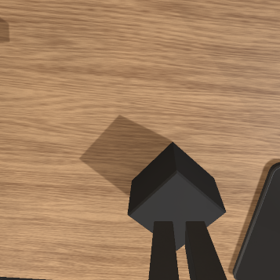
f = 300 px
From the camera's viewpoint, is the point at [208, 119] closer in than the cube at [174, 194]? Nope.
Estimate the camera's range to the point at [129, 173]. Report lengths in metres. Its depth is about 0.286 m.
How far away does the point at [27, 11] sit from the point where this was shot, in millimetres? The depth is 234 mm.
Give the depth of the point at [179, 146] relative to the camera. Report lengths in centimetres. Estimated at 27.2 cm.
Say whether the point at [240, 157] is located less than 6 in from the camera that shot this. Nope.
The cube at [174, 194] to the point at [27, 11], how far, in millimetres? Around 178 mm.
